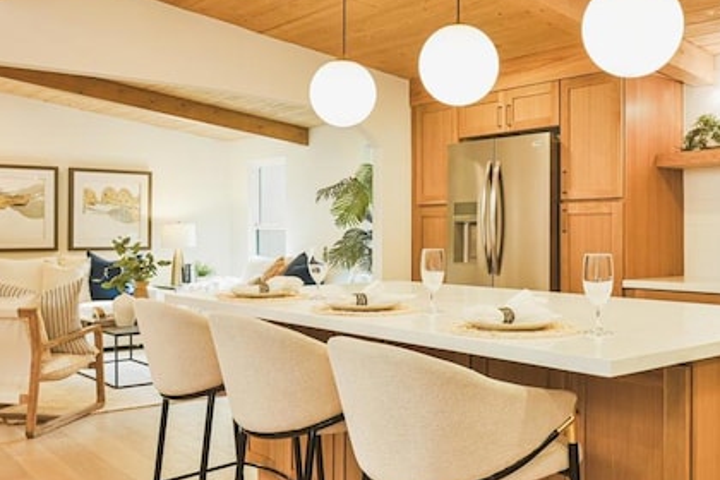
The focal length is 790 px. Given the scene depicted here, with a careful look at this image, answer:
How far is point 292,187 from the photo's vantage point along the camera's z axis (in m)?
9.06

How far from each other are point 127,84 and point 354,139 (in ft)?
7.16

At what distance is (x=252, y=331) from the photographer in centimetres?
227

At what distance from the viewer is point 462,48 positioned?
111 inches

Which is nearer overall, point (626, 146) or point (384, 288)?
point (384, 288)

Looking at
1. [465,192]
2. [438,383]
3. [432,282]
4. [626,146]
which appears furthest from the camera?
[465,192]

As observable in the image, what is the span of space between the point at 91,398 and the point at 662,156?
421 centimetres

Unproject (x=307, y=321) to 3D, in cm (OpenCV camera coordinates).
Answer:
(-16, 26, 254)

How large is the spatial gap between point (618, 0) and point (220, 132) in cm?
763

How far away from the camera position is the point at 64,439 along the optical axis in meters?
4.60

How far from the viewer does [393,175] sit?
5937 millimetres

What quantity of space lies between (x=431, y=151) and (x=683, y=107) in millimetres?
1802

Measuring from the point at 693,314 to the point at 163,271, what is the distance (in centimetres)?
766

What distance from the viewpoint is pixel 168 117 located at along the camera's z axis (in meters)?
8.74

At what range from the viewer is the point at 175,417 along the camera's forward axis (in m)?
5.11

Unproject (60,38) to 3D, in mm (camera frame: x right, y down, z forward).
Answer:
(-1680, -1136, 4654)

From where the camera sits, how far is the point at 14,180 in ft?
27.6

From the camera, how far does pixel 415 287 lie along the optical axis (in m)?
3.56

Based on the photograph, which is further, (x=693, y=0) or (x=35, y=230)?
(x=35, y=230)

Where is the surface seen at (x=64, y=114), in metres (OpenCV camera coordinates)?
(-3.12, -1.33, 8.73)

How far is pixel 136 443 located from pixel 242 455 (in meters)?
2.11

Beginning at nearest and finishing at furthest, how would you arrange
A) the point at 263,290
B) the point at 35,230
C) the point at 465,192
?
the point at 263,290 → the point at 465,192 → the point at 35,230

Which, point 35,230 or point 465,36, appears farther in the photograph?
point 35,230
